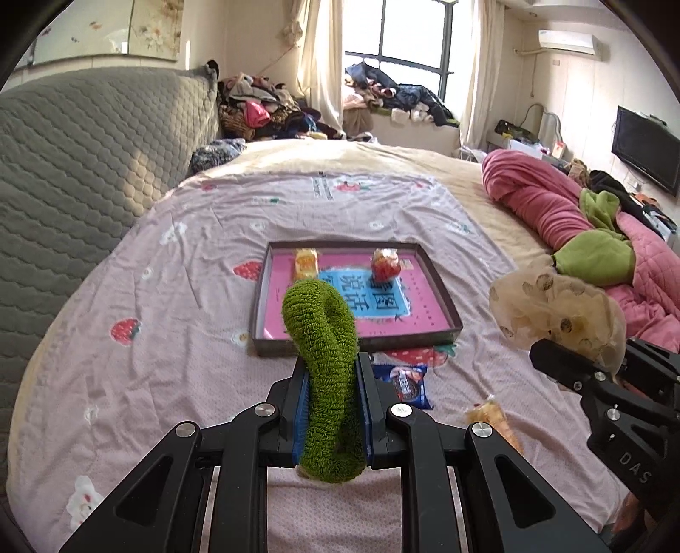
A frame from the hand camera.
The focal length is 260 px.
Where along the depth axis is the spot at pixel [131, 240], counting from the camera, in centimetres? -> 50.2 cm
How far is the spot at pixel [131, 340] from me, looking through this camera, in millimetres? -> 315 mm
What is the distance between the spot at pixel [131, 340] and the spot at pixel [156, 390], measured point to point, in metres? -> 0.112 m
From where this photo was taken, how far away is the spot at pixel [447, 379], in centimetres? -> 32.2 cm
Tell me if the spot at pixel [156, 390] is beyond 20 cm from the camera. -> yes
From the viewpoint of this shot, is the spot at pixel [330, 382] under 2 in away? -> no
